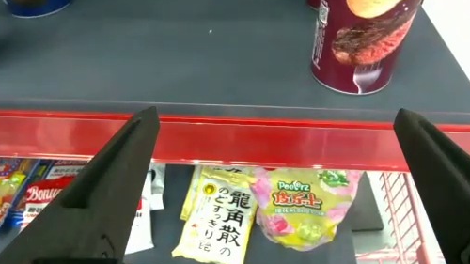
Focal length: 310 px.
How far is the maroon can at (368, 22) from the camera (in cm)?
20.9
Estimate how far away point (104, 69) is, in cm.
27.4
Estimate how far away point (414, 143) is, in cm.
11.3
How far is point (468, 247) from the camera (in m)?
0.082
